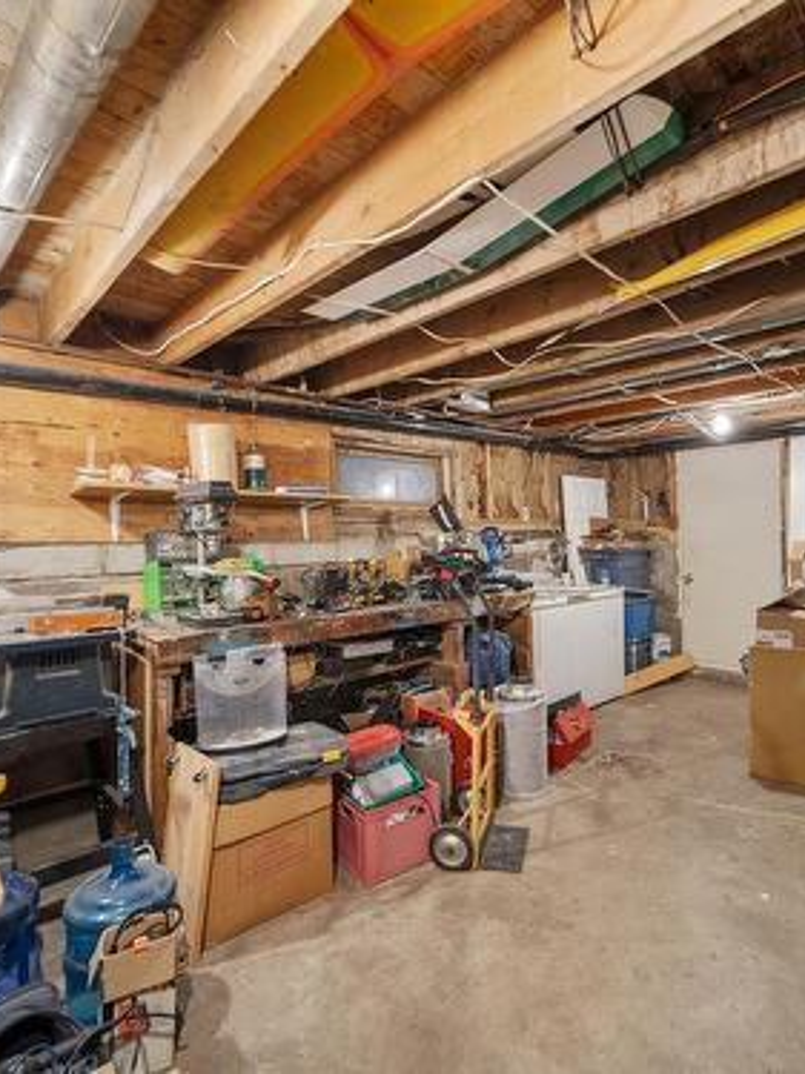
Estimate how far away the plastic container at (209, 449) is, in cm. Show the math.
Edges: (212, 421), (212, 482)
Physical size ≈ 29.3 cm
Size in pixels = 482 - 421 = 61 px
Focal length ≈ 580 px
Depth = focal length × physical size / size in pixels = 580 × 29.3 / 61 = 278.6 cm
